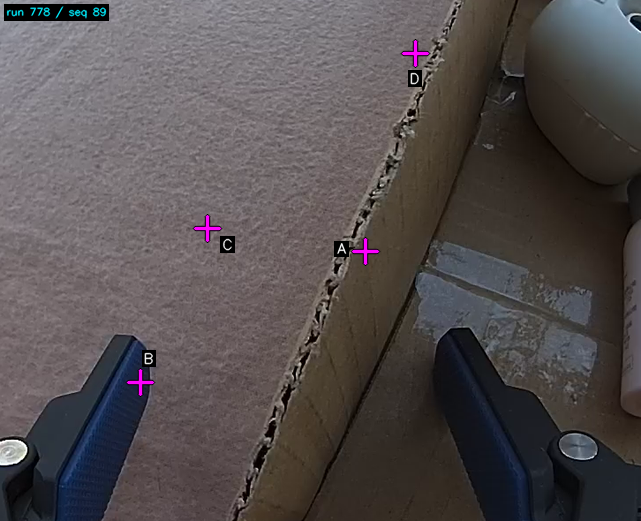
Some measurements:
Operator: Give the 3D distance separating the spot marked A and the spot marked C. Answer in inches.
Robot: 3.1
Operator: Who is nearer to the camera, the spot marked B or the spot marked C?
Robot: spot marked B
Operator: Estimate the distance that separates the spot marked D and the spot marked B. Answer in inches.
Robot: 5.6
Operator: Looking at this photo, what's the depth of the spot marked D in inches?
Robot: 7.2
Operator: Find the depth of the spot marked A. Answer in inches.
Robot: 3.2
